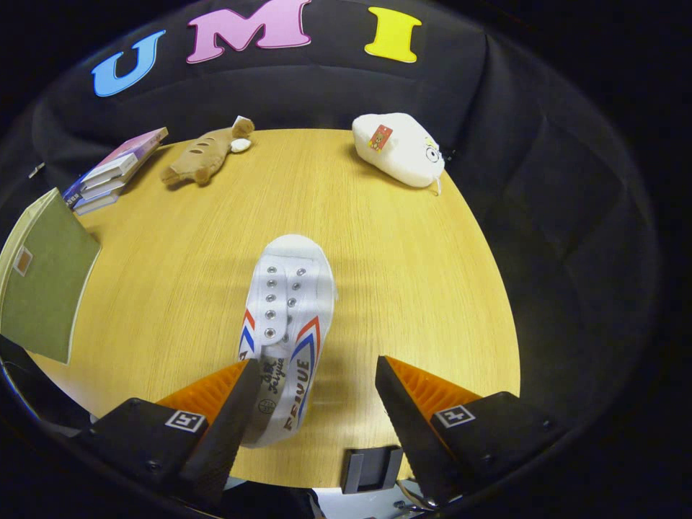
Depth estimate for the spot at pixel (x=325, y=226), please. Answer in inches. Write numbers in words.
thirteen inches
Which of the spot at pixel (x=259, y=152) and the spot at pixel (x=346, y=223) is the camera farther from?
the spot at pixel (x=259, y=152)
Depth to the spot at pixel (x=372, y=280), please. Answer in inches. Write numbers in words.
eleven inches
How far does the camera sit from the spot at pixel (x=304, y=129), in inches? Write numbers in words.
twenty-three inches
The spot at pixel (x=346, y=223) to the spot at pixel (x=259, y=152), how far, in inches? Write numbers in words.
thirteen inches
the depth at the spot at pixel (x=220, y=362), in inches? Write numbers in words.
eight inches
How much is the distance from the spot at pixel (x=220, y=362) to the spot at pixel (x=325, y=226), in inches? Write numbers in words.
ten inches
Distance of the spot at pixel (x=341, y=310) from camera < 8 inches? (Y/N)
N
